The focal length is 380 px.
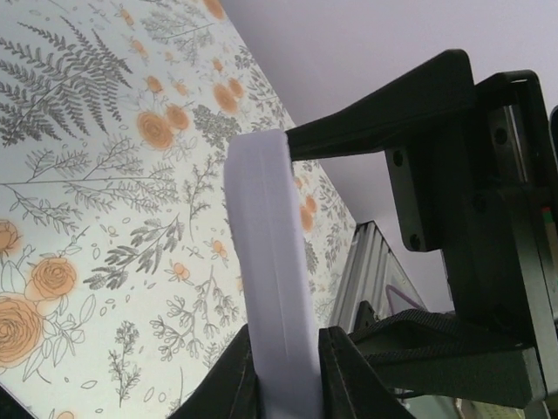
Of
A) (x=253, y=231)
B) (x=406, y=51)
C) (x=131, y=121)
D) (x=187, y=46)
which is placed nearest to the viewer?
(x=253, y=231)

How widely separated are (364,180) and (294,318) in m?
0.667

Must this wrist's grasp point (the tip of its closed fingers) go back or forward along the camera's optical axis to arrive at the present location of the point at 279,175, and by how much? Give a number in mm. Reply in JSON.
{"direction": "back", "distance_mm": 26}

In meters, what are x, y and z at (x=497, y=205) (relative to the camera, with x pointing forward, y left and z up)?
(0.125, -0.074, 0.001)

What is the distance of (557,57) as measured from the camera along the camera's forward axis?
0.532 metres

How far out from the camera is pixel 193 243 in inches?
14.12

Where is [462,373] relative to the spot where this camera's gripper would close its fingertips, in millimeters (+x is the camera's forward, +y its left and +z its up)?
(27, -57, -20)

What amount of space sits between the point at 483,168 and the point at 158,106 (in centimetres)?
32.9

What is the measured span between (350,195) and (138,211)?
49.0cm

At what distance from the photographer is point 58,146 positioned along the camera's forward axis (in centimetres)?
28.5

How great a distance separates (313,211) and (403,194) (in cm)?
40.1

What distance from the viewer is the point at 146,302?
0.297 metres

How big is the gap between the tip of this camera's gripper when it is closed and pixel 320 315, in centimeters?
41.0

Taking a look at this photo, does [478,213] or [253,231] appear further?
[478,213]

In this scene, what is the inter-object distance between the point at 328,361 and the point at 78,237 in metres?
0.253

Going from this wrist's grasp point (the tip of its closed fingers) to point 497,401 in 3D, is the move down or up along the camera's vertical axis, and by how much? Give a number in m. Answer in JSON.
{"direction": "down", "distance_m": 0.028}

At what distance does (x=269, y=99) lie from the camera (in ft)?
1.949

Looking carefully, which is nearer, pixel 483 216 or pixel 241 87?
pixel 483 216

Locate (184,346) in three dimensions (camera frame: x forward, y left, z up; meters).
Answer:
(0.310, 0.077, -0.112)

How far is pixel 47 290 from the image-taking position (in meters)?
0.244

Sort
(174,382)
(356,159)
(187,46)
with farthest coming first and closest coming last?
(356,159), (187,46), (174,382)

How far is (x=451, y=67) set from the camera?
122 millimetres

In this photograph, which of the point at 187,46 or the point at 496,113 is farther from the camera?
the point at 187,46

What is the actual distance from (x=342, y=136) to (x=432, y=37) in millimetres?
542

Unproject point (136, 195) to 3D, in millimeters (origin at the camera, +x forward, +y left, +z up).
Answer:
(326, 122, 12)

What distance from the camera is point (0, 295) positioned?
223mm

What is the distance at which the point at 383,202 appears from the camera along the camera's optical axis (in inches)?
28.69
